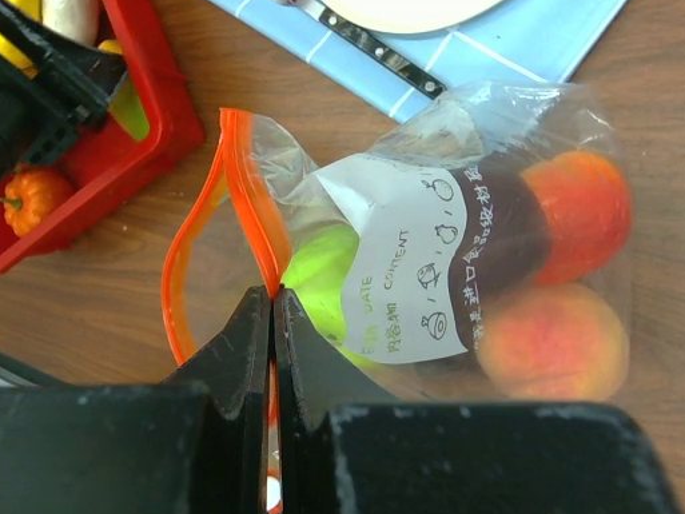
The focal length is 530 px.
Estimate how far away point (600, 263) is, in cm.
26.3
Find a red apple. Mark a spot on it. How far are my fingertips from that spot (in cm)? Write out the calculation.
Where the fingertips would meet: pixel (272, 296), depth: about 14.9 cm
Red apple: pixel (573, 203), depth: about 24.6 cm
Forward = object depth - fingertip depth = 24.6 - 14.9 = 9.7 cm
Right of the fingertips: about 14.1 cm
Down from the fingertips: about -3.2 cm
Distance = sqrt(forward^2 + right^2 + down^2) = sqrt(9.7^2 + 14.1^2 + (-3.2)^2) = 17.4 cm
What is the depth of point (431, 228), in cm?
18.8
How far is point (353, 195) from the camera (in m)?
0.18
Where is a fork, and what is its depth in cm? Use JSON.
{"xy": [334, 19], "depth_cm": 39.4}
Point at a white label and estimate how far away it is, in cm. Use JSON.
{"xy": [427, 266], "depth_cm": 18.6}
